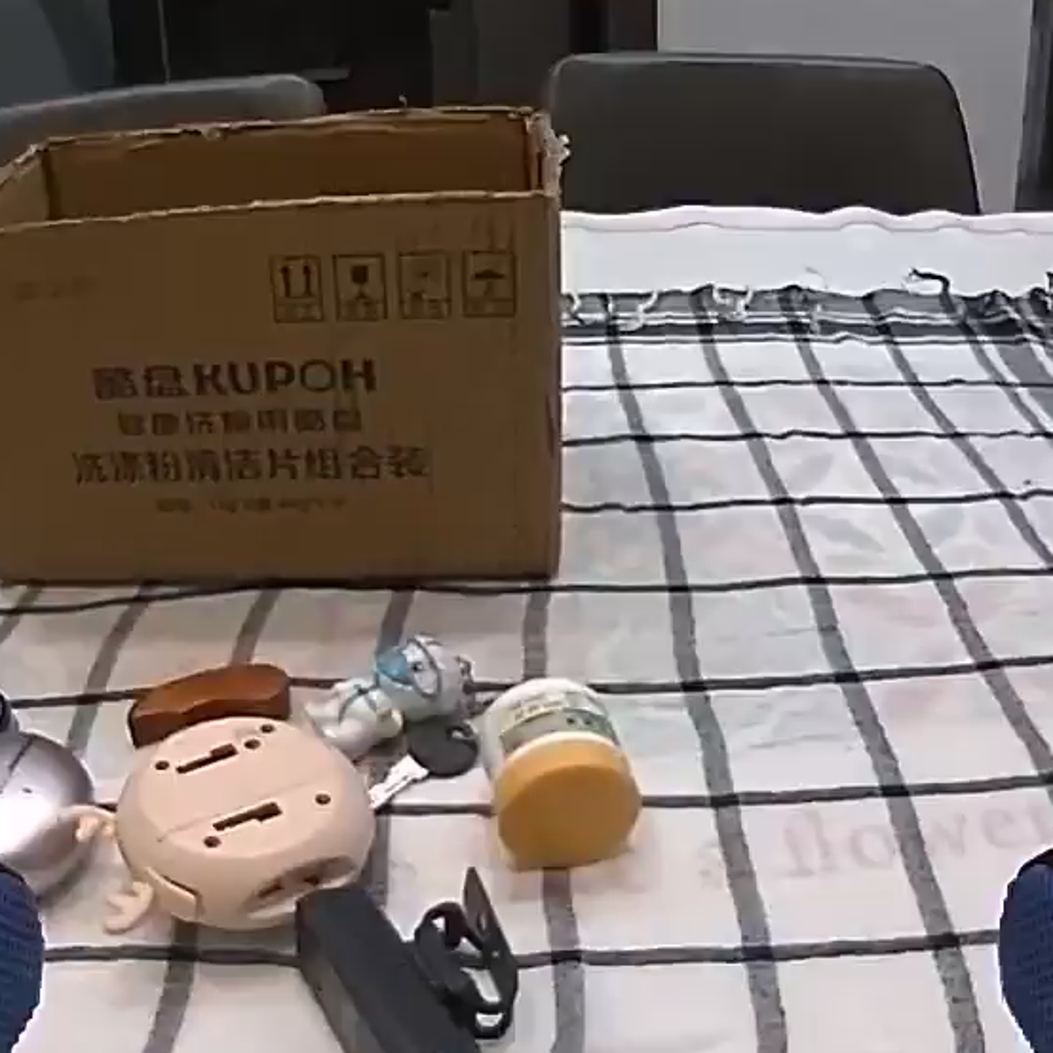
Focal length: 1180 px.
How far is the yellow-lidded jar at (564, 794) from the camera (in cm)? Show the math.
True span ≈ 5.4 cm
Edges: (542, 679), (578, 866)
Span in pixels = sqrt((578 - 542)^2 + (866 - 679)^2) = 190 px
Depth = focal length * true span / span in pixels = 1180 * 5.4 / 190 = 33.5 cm
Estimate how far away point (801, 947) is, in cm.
29.4
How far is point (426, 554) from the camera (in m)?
0.434
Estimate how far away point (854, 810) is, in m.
0.337
